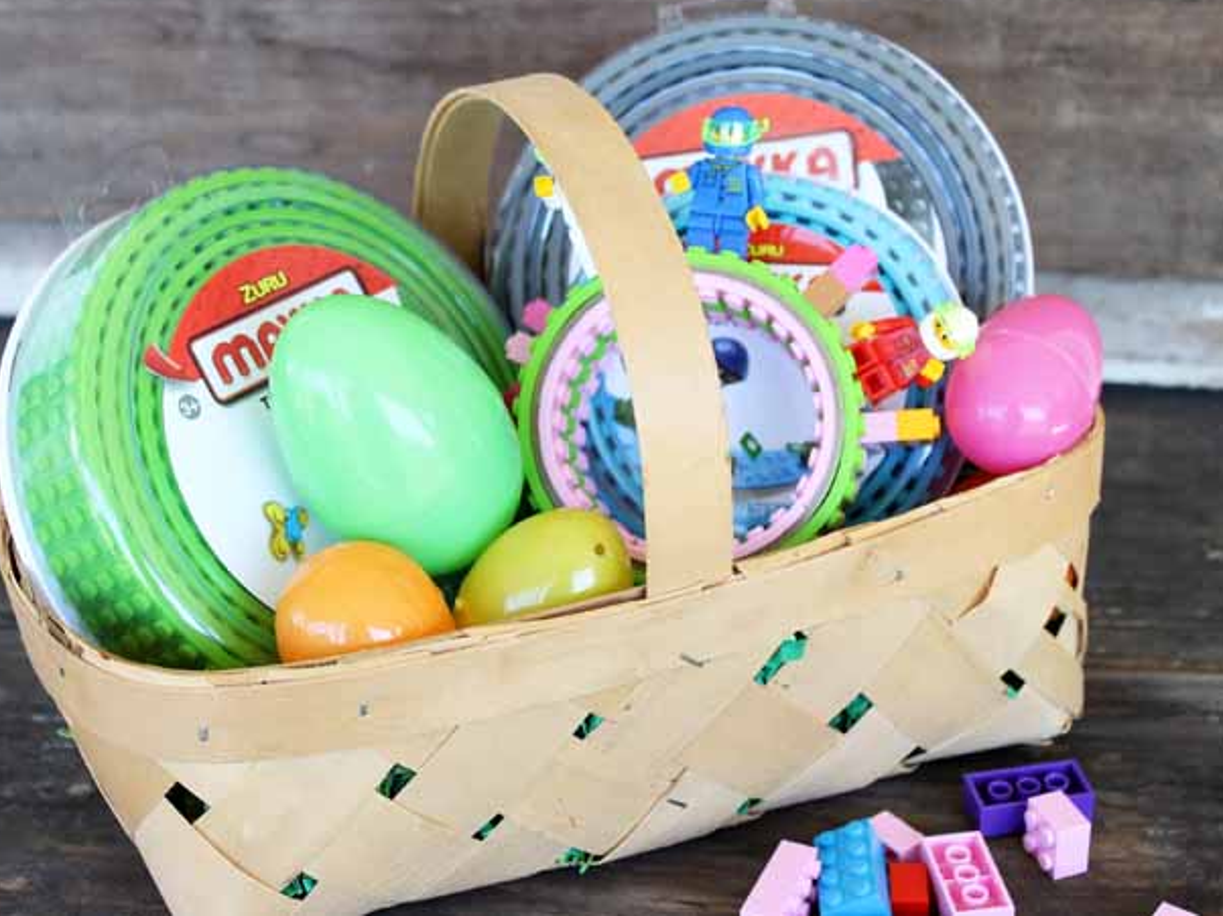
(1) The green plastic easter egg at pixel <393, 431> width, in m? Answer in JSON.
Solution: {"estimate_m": 0.056}
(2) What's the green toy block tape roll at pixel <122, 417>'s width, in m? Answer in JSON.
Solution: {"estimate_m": 0.129}
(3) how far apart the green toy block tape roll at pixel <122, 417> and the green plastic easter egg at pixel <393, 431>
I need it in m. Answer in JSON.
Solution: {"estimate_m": 0.072}
